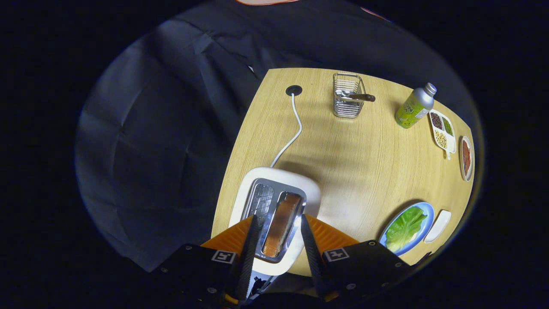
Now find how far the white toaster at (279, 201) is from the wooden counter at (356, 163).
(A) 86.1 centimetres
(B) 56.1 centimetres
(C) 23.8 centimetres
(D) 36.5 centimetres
(C) 23.8 centimetres
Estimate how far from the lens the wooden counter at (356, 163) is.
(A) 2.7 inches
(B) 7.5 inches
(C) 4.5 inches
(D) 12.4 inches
(D) 12.4 inches
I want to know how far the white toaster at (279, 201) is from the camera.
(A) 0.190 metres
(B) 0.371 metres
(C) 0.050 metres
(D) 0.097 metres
(A) 0.190 metres
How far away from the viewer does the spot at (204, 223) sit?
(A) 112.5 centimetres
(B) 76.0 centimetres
(B) 76.0 centimetres
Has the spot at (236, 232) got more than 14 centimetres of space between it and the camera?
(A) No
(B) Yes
(A) No
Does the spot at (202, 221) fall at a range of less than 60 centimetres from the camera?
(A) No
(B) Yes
(A) No
